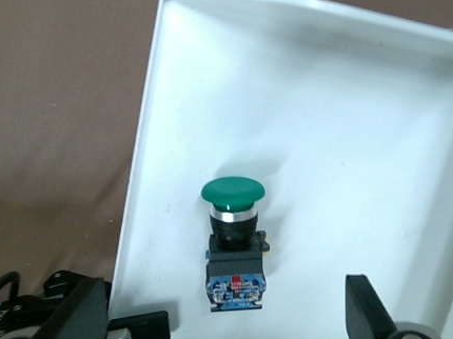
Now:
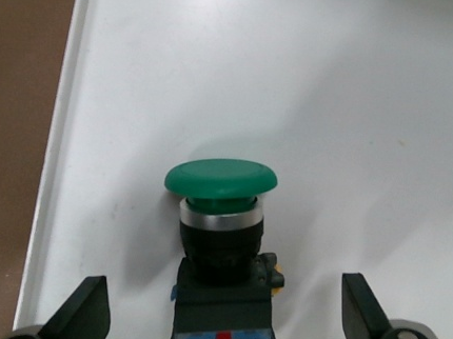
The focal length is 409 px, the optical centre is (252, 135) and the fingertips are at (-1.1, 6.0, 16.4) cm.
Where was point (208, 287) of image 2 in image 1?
[226, 251]
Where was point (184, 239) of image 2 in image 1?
[212, 225]
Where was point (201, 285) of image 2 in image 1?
[223, 250]
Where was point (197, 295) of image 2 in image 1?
[220, 256]
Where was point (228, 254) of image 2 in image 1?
[237, 233]
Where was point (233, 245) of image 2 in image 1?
[240, 229]
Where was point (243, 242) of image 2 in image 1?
[246, 227]
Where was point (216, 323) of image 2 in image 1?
[231, 271]
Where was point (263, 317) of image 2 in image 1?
[258, 267]
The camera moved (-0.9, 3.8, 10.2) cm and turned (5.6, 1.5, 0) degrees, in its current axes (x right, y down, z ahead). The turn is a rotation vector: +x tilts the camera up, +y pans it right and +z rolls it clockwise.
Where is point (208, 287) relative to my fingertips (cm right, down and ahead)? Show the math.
In image 1: (226, 251)
Lens distortion: small
With the camera's turn undone = (226, 251) rotated by (-5.6, -1.5, 0) degrees = (214, 296)
Parallax in y = 296 - 287 = 9 px, too small to triangulate
Estimated depth ≈ 16.1 cm
Right of the camera = (x - centre x) * depth / focal length = (208 - 252) * 16.1 / 409 = -1.7 cm
Down from the camera = (y - centre y) * depth / focal length = (287 - 135) * 16.1 / 409 = 6.0 cm
Offset = (right, down, depth) - fingertips = (-1.7, 6.0, 16.1) - (-1.1, 6.0, 16.4) = (-0.6, 0.0, -0.3) cm
Would closing now pinch that exact spot? yes
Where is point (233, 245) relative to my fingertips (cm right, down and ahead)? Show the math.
In image 1: (240, 229)
Lens distortion: too large to triangulate
Estimated depth ≈ 16.3 cm
Right of the camera = (x - centre x) * depth / focal length = (233 - 252) * 16.3 / 409 = -0.8 cm
Down from the camera = (y - centre y) * depth / focal length = (245 - 135) * 16.3 / 409 = 4.4 cm
Offset = (right, down, depth) - fingertips = (-0.8, 4.4, 16.3) - (-1.1, 6.0, 16.4) = (0.3, -1.6, -0.1) cm
Would closing now pinch that exact spot? maybe
